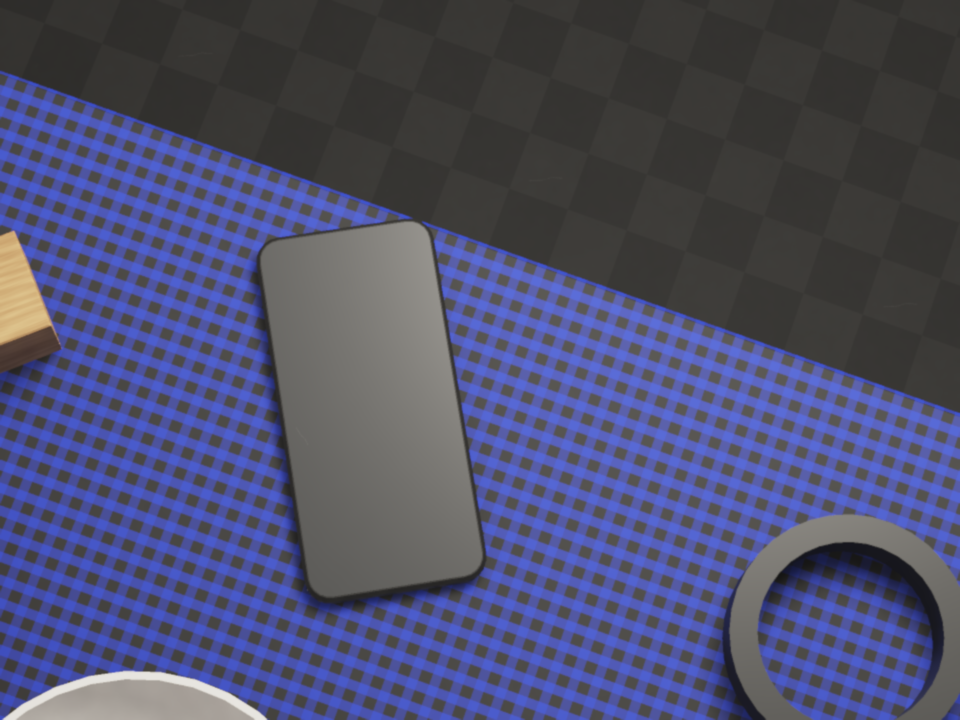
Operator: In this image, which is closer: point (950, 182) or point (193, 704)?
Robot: point (193, 704)
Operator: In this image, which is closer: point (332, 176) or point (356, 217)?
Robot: point (356, 217)
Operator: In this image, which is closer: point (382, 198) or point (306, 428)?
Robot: point (306, 428)
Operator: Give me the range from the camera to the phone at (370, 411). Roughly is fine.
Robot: 1152 mm
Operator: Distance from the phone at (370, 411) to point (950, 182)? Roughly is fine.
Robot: 1095 mm
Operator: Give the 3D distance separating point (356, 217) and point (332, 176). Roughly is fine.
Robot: 962 mm
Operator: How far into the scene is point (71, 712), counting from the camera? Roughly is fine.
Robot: 1098 mm
